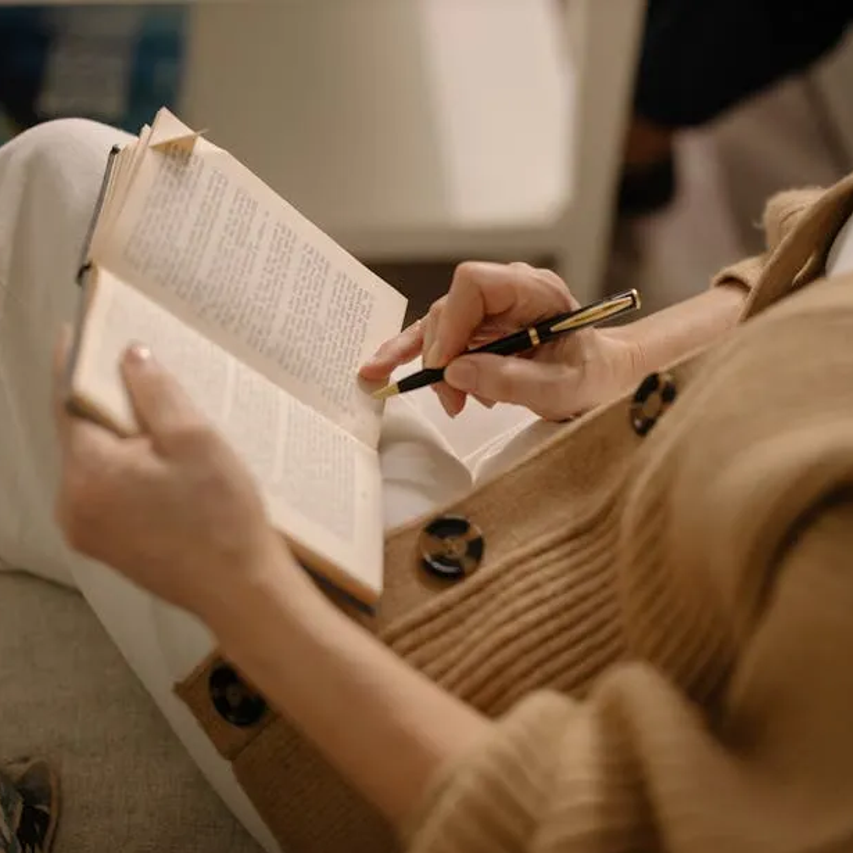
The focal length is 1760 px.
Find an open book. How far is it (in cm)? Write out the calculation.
Pixel: (244, 334)
Edge pixels: (128, 147), (382, 588)
Apparent size = √((382 − 128)² + (588 − 147)²) = 509 px
Physical size ≈ 22.3 cm
Depth = focal length × physical size ÷ apparent size = 1760 × 22.3 ÷ 509 = 77.1 cm
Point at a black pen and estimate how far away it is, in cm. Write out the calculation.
Pixel: (530, 337)
Edge pixels: (375, 395), (638, 296)
Apparent size = √((638 − 375)² + (395 − 296)²) = 281 px
Physical size ≈ 13.5 cm
Depth = focal length × physical size ÷ apparent size = 1760 × 13.5 ÷ 281 = 84.6 cm
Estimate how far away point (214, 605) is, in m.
0.69
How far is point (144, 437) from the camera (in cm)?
69.5
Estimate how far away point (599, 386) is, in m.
0.87
